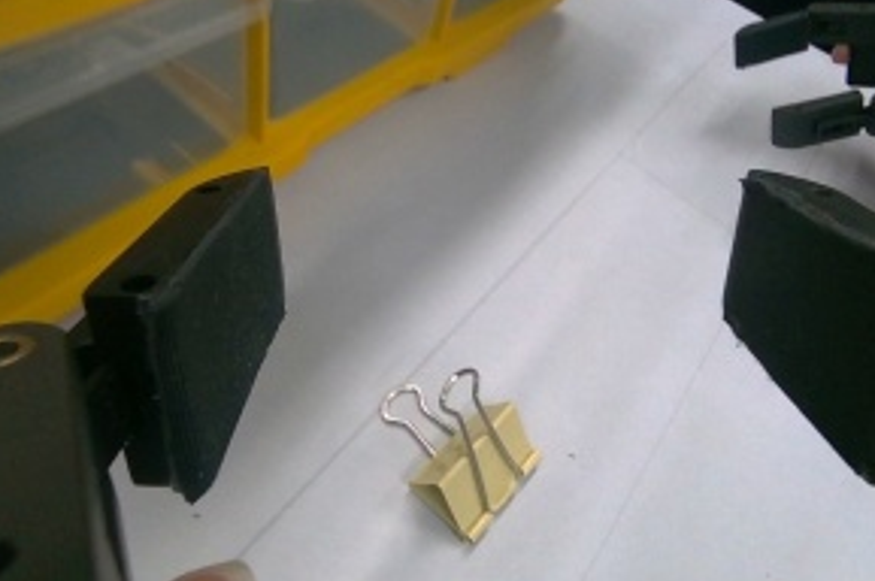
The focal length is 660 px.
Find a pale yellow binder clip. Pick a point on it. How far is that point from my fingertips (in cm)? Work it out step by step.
Where the fingertips would meet: pixel (492, 240), depth ≈ 10.8 cm
Pale yellow binder clip: pixel (470, 476), depth ≈ 21.9 cm
Ahead = object depth − fingertip depth = 21.9 − 10.8 = 11.1 cm
Right of the fingertips ≈ -0.2 cm
Down from the fingertips ≈ 7.4 cm
Distance = √(ahead² + right² + down²) = √(11.1² + (-0.2)² + 7.4²) = 13.3 cm
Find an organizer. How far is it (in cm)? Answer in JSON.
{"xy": [86, 55], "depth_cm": 17.1}
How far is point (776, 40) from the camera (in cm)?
37.8
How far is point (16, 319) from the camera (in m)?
0.205
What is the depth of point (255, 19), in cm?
21.1
